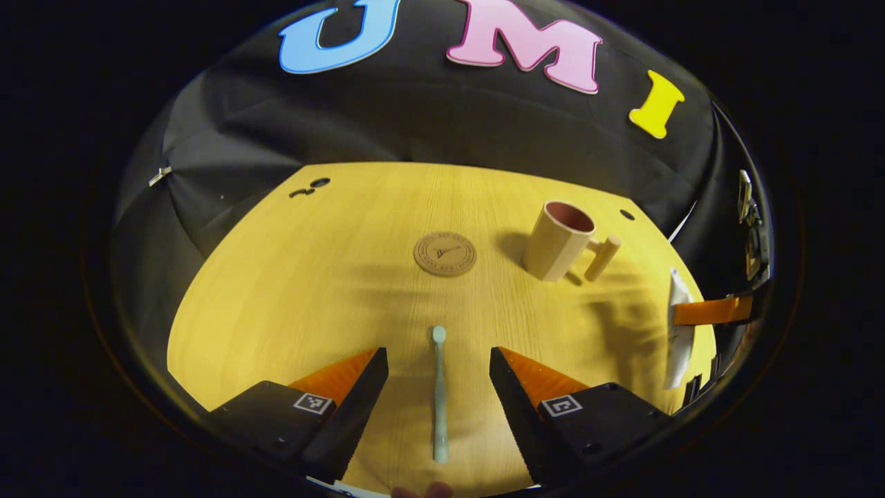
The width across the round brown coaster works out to 3.6 in.
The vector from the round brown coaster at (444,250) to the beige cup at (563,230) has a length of 6.8 in.
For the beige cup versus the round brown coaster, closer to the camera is the beige cup.
